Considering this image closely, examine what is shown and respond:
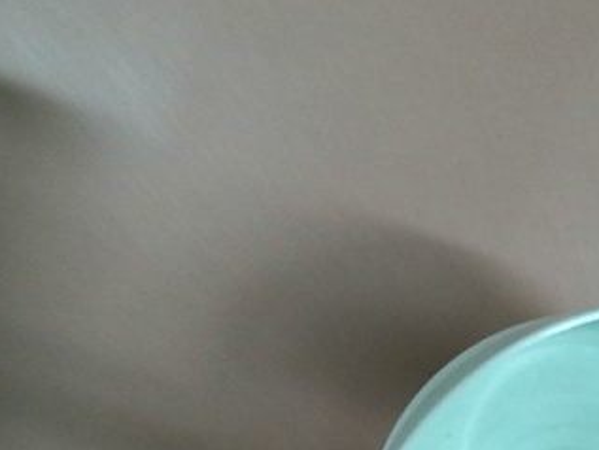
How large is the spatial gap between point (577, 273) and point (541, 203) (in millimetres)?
24

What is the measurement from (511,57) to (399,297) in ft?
0.25

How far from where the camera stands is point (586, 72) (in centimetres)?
21.2

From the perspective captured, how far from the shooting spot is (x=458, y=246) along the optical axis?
0.21m

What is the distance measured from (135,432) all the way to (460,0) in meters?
0.16

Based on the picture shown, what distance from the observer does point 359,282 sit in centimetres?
21.5

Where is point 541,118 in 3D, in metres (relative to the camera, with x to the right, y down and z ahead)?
(0.071, -0.032, 0.213)

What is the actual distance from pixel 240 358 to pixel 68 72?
93 mm

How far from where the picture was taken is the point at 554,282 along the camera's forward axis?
21.2 centimetres

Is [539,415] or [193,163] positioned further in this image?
[193,163]

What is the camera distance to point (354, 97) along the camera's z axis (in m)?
0.22

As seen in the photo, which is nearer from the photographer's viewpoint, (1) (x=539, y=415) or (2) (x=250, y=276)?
(1) (x=539, y=415)

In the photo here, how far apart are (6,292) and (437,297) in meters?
0.12

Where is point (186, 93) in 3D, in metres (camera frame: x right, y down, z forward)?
(-0.031, -0.036, 0.219)

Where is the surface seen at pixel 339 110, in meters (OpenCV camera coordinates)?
(0.012, -0.032, 0.217)

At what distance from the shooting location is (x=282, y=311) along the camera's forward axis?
0.711ft

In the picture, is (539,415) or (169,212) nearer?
(539,415)

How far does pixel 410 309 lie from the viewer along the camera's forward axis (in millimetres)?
214

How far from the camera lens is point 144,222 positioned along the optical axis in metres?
0.22

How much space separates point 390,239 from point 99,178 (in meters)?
0.08

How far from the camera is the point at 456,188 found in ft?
0.70
